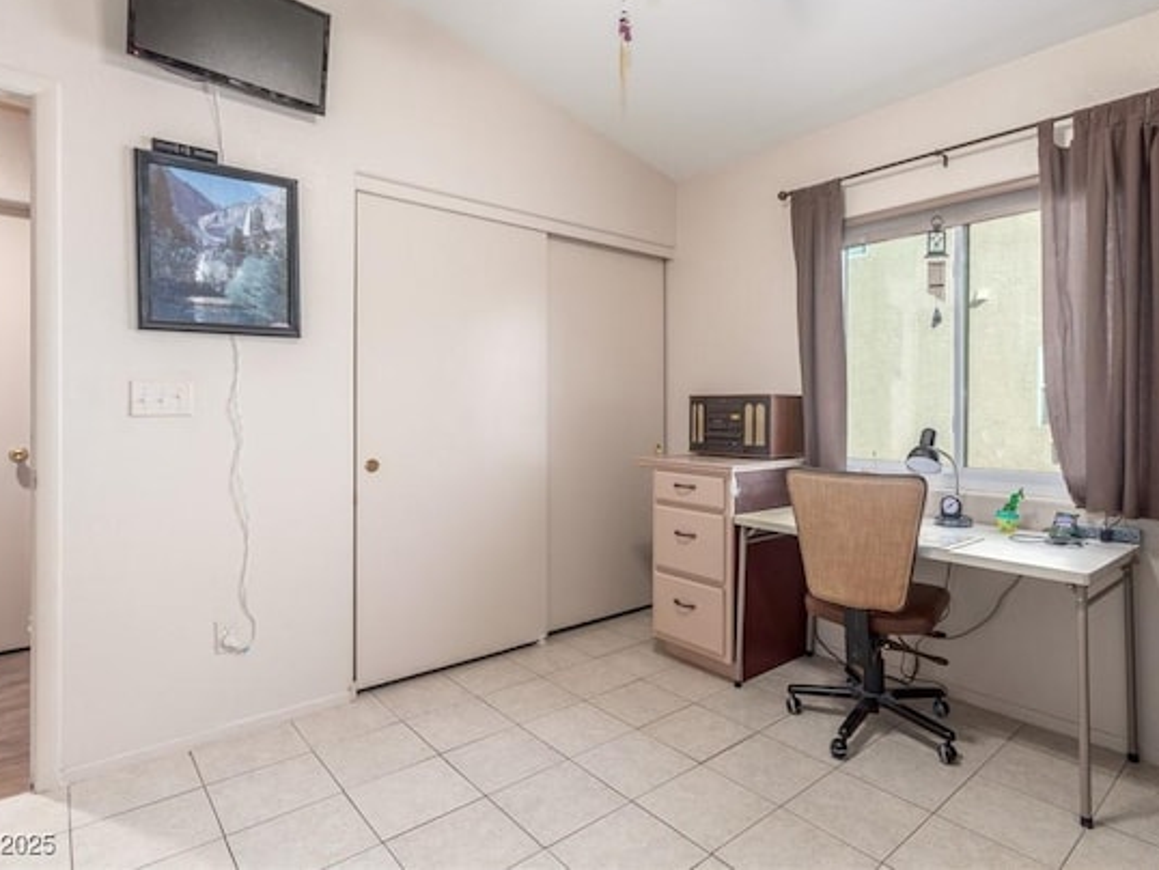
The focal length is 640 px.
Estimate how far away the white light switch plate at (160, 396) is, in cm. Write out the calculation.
Edges: (128, 398), (191, 398)
Actual size ≈ 21.3 cm
Size in the image = 191 − 128 = 63 px
Depth = focal length × actual size / size in the image = 640 × 21.3 / 63 = 216.4 cm
